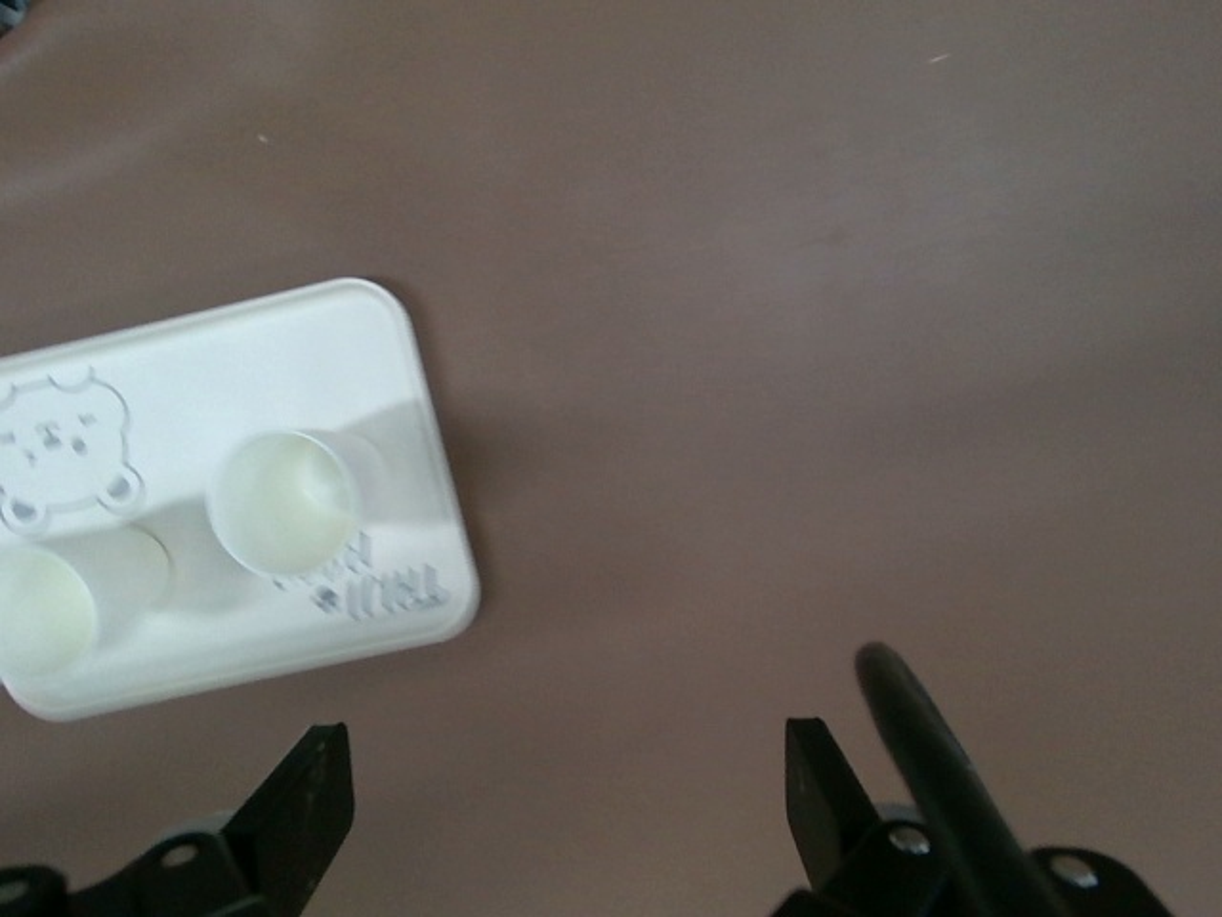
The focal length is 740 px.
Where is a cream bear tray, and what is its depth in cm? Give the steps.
Pixel: (121, 425)
Opposite edges: (174, 319), (251, 679)
Size in the image = √((251 - 174)² + (679 - 319)²) = 368 px
Actual size ≈ 22.7 cm
Distance = focal length × actual size / size in the image = 740 × 22.7 / 368 = 45.6 cm
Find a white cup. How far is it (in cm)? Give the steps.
Pixel: (291, 495)
Opposite edges: (294, 430), (294, 574)
Size in the image = 574 - 430 = 144 px
Actual size ≈ 8.7 cm
Distance = focal length × actual size / size in the image = 740 × 8.7 / 144 = 44.7 cm
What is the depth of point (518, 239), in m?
0.426
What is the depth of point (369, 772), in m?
0.478
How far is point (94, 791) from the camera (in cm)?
48.4
